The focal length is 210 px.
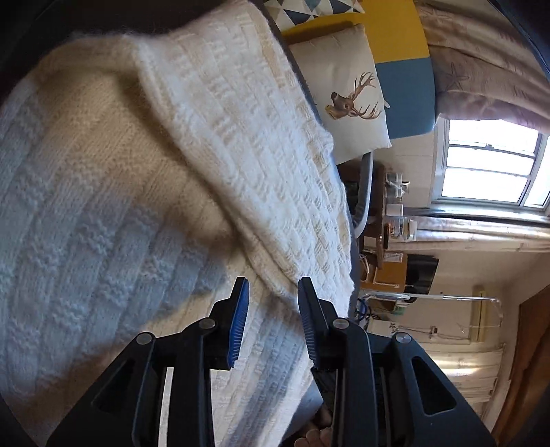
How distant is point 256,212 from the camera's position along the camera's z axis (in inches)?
4.66

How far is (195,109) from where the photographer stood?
0.08m

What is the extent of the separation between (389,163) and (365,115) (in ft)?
2.34

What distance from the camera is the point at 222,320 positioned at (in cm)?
8.7

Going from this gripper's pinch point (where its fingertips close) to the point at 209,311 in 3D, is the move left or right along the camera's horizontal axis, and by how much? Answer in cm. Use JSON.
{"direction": "left", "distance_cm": 3.8}

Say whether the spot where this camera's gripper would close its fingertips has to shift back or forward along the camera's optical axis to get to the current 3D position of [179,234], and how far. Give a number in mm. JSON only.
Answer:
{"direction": "back", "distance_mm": 31}

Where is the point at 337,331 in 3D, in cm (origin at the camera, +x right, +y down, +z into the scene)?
(2.6, 4.1, 7.5)

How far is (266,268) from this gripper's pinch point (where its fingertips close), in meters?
0.02

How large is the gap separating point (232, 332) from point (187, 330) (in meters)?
0.02

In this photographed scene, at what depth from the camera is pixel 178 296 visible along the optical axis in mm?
100

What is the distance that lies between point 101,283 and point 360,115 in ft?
2.55

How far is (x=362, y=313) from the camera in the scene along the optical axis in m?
1.40

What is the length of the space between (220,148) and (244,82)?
5.2 cm

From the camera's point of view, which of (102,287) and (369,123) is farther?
(369,123)

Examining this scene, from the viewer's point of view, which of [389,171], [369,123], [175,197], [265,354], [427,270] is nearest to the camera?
[175,197]

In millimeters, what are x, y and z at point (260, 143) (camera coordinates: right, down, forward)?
(-7, -52, 119)

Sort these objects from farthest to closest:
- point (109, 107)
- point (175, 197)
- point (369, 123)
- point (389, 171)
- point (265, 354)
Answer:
point (389, 171) > point (369, 123) > point (265, 354) > point (175, 197) > point (109, 107)

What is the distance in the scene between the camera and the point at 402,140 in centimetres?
98.9

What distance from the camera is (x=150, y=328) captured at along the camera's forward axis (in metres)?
0.08

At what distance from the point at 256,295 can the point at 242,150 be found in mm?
109

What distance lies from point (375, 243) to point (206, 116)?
4.526 feet

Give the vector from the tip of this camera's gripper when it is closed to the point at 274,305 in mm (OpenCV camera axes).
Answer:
(3, 33, 53)

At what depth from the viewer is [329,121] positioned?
0.63 m

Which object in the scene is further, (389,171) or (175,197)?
(389,171)

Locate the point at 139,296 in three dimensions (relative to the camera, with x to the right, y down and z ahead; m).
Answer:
(-0.060, 0.030, 0.080)

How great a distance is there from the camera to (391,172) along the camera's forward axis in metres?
1.19
